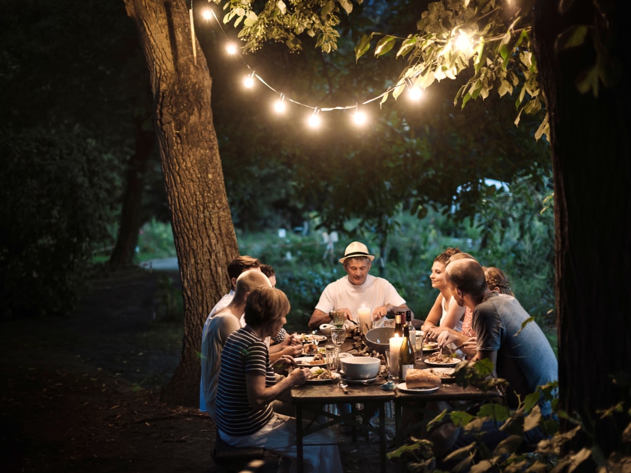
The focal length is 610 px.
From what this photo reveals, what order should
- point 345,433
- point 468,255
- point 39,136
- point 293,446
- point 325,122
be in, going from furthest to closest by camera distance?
point 39,136, point 325,122, point 345,433, point 468,255, point 293,446

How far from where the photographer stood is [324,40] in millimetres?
5305

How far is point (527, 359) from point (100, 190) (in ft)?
35.2

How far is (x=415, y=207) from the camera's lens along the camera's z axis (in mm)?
8164

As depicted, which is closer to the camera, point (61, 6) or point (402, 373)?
point (402, 373)

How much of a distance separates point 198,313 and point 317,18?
9.82 ft

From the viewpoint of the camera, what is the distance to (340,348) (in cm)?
450

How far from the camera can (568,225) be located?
2461mm

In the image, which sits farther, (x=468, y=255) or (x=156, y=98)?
(x=156, y=98)

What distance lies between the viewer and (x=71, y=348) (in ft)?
31.0

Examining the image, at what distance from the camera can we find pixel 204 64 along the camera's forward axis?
20.2 ft

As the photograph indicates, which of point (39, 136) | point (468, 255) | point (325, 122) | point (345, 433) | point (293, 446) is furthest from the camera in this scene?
point (39, 136)

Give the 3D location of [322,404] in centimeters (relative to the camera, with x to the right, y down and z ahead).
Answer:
(4, 95, 346)

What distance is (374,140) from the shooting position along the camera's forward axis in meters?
9.48

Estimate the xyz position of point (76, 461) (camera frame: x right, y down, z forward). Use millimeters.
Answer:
(-1937, 1827, 4957)

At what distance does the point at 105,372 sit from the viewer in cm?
800

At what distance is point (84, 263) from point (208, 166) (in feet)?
24.2

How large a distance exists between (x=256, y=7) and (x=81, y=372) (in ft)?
17.6

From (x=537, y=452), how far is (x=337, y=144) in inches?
313

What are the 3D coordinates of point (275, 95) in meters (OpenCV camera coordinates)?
(-0.64, -2.27, 9.84)

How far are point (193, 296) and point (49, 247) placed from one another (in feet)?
23.7

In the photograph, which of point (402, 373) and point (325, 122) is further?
point (325, 122)

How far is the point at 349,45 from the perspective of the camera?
11883mm
